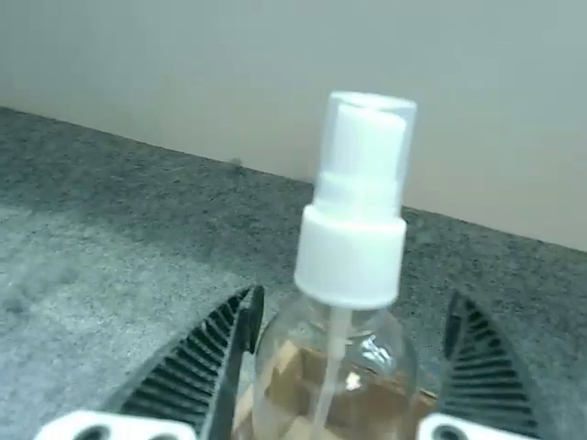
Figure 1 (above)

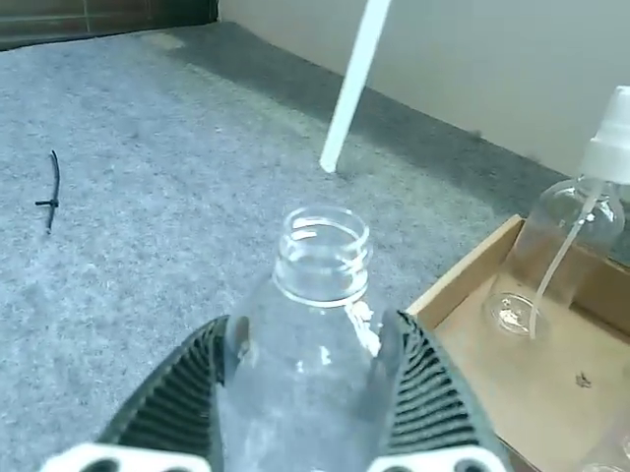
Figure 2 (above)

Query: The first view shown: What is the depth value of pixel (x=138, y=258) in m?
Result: 0.253 m
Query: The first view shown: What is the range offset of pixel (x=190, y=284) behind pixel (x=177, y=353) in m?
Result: 0.147 m
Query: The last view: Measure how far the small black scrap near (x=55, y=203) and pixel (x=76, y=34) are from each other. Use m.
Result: 0.377 m
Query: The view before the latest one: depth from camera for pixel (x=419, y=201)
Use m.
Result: 0.297 m
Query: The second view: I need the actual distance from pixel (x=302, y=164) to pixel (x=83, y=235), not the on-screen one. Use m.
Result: 0.183 m
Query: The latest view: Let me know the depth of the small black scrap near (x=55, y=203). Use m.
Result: 0.317 m
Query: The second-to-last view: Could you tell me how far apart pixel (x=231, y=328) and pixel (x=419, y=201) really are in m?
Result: 0.223 m
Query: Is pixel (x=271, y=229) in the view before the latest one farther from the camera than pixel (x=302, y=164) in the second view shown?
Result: No
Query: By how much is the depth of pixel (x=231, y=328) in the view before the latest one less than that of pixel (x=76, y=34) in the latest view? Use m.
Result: 0.476 m
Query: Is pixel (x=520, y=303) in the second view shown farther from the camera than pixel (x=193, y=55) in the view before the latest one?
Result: No
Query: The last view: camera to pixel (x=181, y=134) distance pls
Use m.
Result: 0.415 m
